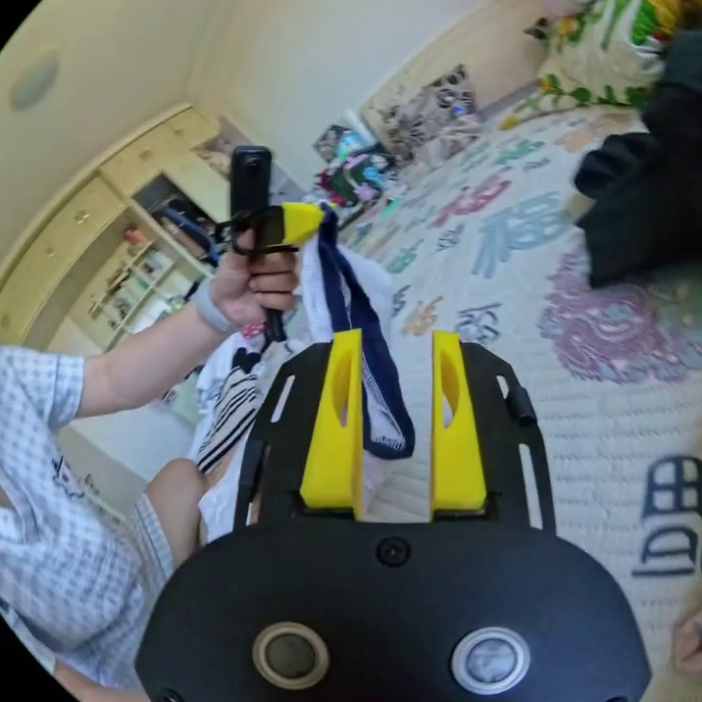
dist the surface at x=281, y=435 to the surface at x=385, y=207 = 59 inches
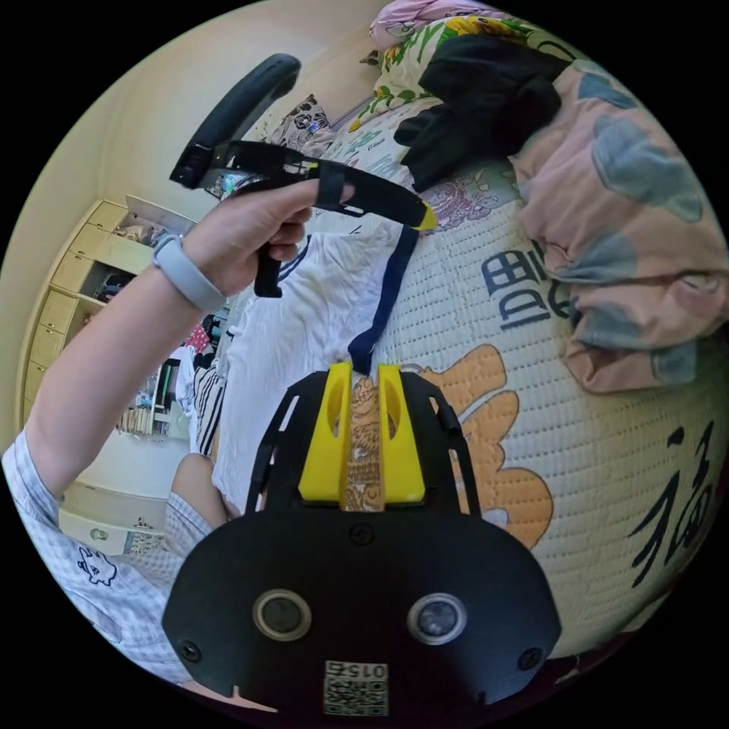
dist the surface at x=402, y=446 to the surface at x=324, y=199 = 6 inches
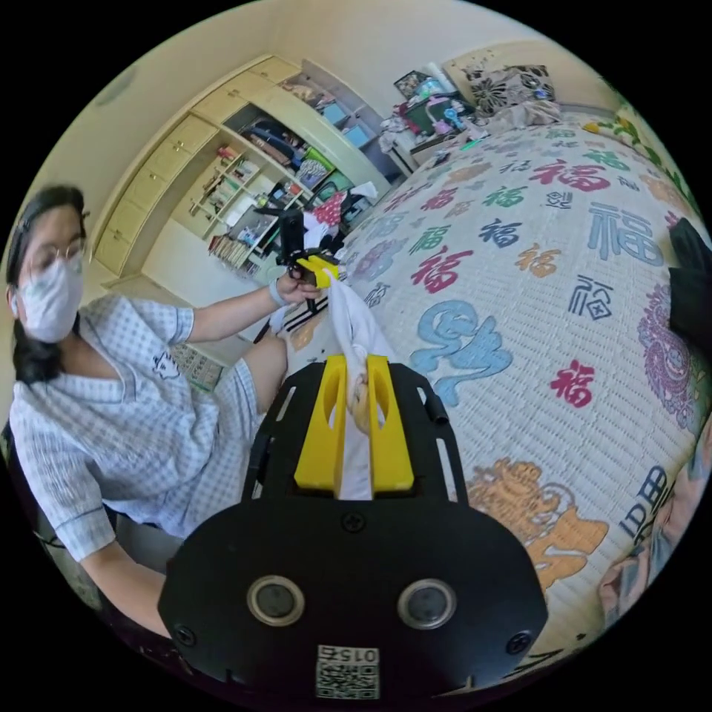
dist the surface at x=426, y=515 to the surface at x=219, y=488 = 18 inches
